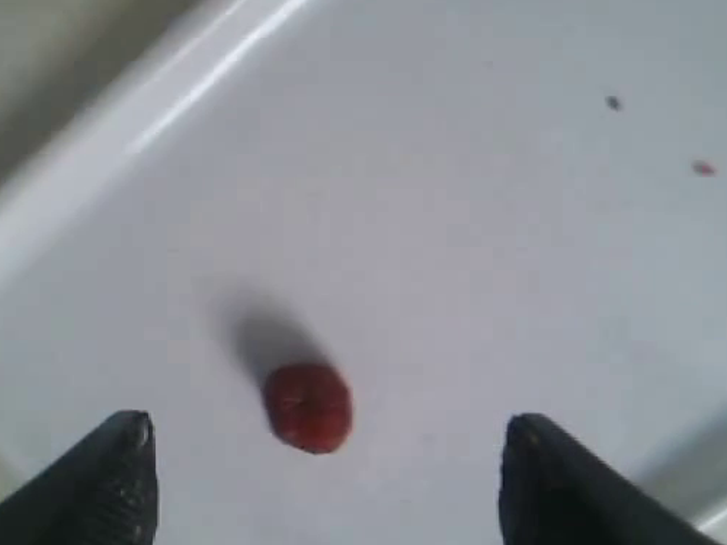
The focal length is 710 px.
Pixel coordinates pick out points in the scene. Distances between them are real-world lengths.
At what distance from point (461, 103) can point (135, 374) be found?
4.78 inches

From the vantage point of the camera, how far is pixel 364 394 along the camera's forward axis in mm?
211

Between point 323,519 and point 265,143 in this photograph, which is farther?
point 323,519

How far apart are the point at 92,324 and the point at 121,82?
2.77 inches

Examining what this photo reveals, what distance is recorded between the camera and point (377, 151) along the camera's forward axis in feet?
0.644

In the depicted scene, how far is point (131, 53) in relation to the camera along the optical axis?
19.2cm

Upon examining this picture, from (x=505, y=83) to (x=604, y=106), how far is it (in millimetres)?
27

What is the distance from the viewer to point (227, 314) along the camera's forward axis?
8.11 inches

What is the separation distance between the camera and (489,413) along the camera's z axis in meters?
0.211

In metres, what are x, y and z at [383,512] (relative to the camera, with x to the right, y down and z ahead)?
(0.006, 0.072, 0.218)

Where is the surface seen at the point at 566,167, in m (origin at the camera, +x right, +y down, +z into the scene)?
(0.055, -0.028, 0.197)

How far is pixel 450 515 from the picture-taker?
21.8 centimetres

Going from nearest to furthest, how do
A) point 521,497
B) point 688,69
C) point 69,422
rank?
point 521,497 < point 688,69 < point 69,422

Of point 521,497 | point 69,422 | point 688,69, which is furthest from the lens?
point 69,422

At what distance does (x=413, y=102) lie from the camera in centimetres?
19.4

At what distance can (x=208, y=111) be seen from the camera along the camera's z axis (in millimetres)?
194

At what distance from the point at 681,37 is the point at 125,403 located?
18.4 centimetres

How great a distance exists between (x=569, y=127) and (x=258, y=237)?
9.0 cm

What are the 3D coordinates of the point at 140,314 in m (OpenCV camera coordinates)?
(-0.065, 0.012, 0.206)

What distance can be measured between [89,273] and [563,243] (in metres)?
0.134

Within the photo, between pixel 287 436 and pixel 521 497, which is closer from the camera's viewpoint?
pixel 521 497

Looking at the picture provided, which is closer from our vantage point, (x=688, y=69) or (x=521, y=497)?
(x=521, y=497)

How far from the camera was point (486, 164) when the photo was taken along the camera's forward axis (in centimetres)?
19.7
